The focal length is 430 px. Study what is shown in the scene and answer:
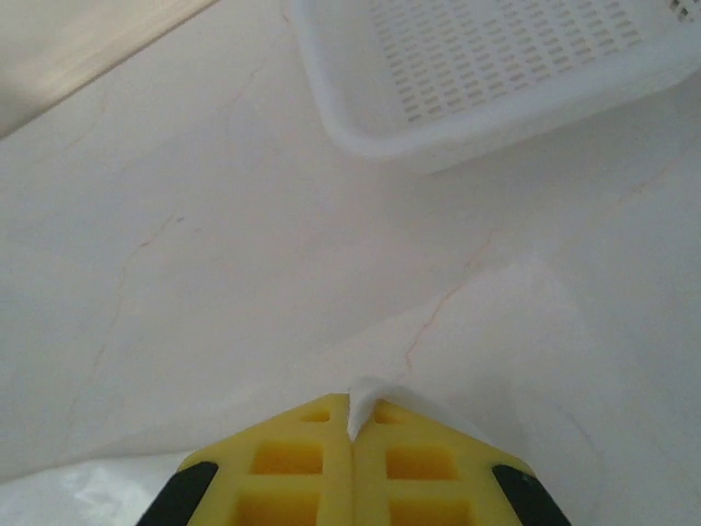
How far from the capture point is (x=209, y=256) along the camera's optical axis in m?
0.36

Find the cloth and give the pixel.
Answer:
[378, 388]

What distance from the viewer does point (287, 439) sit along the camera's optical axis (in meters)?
0.07

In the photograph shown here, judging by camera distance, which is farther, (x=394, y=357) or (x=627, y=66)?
(x=394, y=357)

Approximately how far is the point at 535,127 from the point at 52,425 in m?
0.44

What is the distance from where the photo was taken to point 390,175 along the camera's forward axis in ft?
1.08

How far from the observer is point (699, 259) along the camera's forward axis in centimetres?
25.3

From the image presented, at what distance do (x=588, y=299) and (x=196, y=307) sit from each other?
0.933ft

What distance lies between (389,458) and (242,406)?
265mm

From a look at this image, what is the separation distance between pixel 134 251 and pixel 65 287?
0.261ft

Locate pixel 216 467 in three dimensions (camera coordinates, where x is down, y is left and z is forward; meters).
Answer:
(0.030, 0.020, 0.063)

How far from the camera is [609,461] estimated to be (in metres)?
0.24

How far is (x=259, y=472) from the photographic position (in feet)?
0.22

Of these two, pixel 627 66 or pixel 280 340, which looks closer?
pixel 627 66

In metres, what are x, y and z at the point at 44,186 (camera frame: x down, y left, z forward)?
(-0.079, 0.317, 0.444)

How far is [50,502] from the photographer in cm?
33.5

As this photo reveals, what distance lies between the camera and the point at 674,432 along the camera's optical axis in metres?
0.23

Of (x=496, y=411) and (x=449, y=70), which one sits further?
(x=449, y=70)
